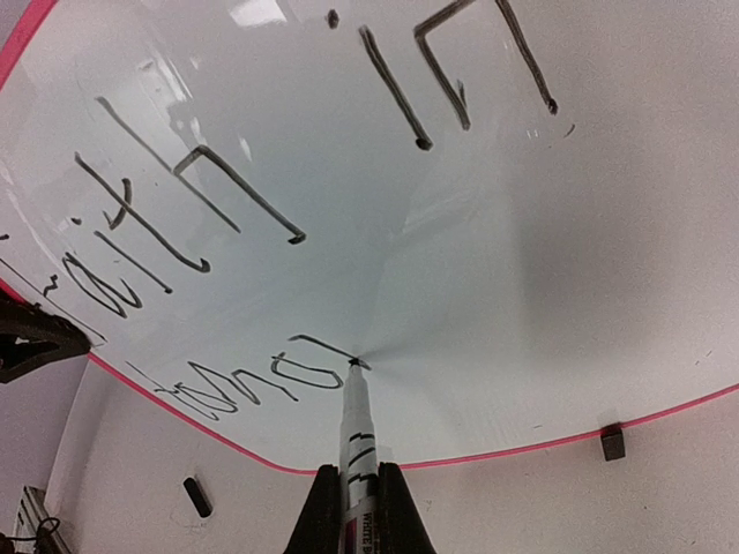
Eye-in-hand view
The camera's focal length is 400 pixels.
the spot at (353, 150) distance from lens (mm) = 83
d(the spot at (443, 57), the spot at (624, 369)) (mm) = 150
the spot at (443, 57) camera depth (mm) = 66
